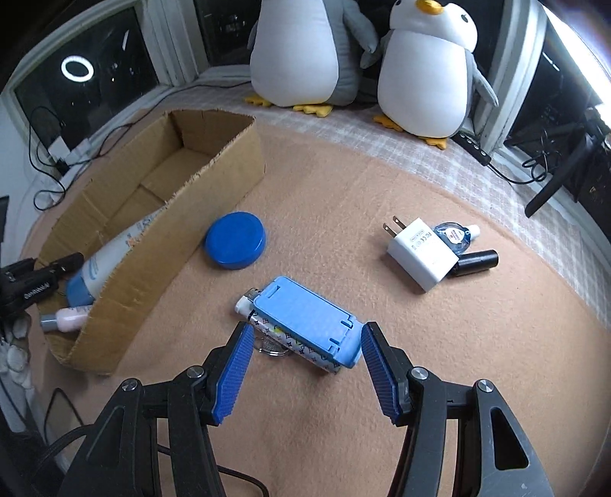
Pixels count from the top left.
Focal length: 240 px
Out of the light blue case near 305,317 and the blue round lid near 235,240, which one is the farther away?

blue round lid

Between the spot at pixel 367,125 and the white charger plug near 420,252, what's closest to the camera?

white charger plug near 420,252

Please tell me the depth of the spot at pixel 318,185 as seen from the camera. (Unit: centimetres) Round it. Digits only.

22

What is the true 3D distance from the patterned lighter near 248,306 to the black cylinder near 477,262? (Unit: centimetres) Round it. Digits only.

18

Length of the straight line joining the blue round lid near 235,240 and the light blue case near 305,317? (Unit: centimetres) Round it. Digits only.

8

Need to know if the box near 214,180 is further from the camera than the spot at pixel 465,131. Reply YES or NO.

NO

Estimate how far from the lens the patterned lighter near 248,306 is. (Unit: centimetres) Round it. Digits only.

16

